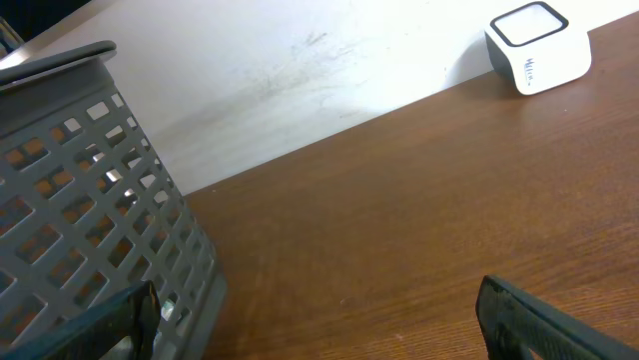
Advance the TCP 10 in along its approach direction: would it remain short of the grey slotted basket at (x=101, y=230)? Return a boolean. False
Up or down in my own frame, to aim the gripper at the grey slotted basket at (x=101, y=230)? For pointing at the grey slotted basket at (x=101, y=230), the required vertical shift in the gripper frame is down.
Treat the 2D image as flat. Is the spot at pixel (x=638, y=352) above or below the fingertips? In the 2D image, the spot at pixel (x=638, y=352) is below the fingertips.
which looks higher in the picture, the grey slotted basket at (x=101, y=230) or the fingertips In the picture, the grey slotted basket at (x=101, y=230) appears higher than the fingertips.
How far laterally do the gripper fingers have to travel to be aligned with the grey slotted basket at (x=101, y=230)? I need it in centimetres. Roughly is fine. Roughly 19 cm left for the grey slotted basket at (x=101, y=230).
